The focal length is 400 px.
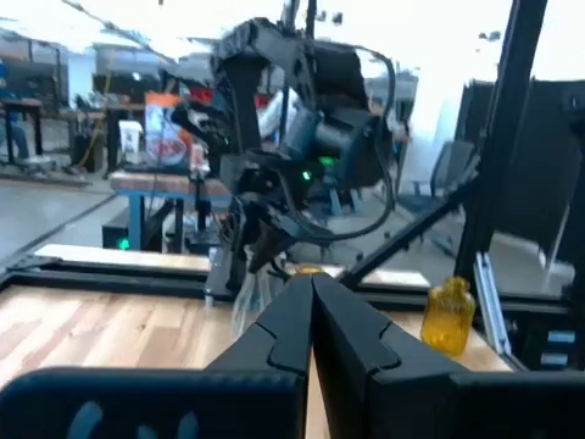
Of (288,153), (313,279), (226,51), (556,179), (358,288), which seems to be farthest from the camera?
(556,179)

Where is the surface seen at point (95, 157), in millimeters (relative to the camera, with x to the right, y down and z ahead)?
(-2594, -810, 5091)

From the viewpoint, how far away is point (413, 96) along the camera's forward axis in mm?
4605

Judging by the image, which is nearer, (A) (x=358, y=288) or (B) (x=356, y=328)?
(B) (x=356, y=328)

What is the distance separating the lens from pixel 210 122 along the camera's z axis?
1.71m

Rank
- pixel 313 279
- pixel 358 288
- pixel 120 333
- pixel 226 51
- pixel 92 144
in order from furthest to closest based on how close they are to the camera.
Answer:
pixel 92 144, pixel 358 288, pixel 226 51, pixel 120 333, pixel 313 279

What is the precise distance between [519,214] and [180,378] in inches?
168.90

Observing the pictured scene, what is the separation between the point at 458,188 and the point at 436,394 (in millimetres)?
618

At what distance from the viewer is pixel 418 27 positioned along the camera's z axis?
442.3cm

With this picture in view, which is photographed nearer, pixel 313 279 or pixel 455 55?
pixel 313 279

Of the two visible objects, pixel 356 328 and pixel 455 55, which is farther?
pixel 455 55

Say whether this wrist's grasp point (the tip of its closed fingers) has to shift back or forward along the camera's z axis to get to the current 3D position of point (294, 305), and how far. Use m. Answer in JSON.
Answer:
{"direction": "back", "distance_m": 0.028}

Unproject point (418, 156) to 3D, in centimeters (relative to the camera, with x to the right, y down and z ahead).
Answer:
(148.9, -74.3, 473.7)

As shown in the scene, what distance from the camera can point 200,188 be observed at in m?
1.62

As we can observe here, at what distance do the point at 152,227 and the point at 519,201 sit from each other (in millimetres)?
3339

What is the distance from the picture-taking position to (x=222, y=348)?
0.51 metres

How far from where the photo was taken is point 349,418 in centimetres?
7.0

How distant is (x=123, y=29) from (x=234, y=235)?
5233mm

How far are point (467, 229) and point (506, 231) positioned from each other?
11.912ft

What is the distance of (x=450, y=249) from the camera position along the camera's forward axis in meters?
3.78

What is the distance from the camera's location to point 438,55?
4.50m

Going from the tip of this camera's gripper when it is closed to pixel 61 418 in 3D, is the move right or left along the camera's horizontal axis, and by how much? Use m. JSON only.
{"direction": "left", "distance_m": 0.027}

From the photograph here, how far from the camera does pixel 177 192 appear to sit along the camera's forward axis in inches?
63.68

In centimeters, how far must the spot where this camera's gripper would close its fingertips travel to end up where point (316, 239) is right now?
31.4

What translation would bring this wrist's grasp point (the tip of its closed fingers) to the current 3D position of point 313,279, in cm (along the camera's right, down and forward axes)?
(-0.1, -0.5, -1.0)

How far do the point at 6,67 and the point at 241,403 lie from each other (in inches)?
232.05

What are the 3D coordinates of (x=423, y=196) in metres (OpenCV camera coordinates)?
(1.286, -0.221, 3.939)
